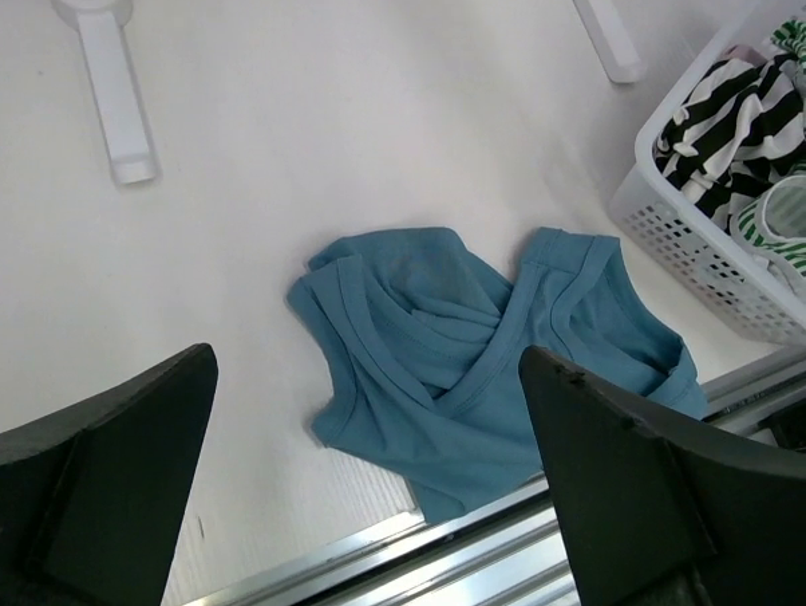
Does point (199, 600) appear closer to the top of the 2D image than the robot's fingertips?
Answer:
nope
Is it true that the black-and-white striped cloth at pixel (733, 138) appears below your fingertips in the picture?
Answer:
nope
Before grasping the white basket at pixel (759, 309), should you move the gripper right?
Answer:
yep
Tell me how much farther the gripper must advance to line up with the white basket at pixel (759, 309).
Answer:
193 mm
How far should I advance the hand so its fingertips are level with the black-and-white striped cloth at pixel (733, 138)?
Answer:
288 mm
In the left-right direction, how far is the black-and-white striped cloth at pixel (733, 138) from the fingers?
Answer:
right 289 mm
